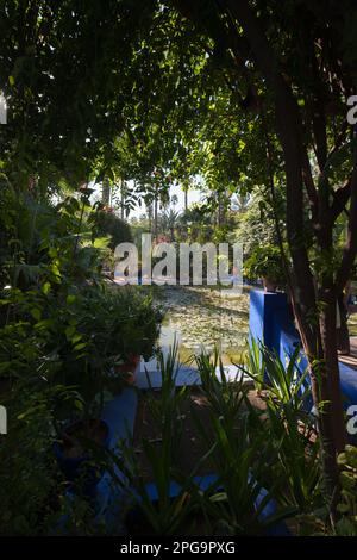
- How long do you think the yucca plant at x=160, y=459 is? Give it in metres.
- Roughly 1.09 metres
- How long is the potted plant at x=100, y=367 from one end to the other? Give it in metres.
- Roughly 1.44 metres
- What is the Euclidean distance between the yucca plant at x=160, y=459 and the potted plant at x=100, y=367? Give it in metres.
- Roughly 0.88 metres
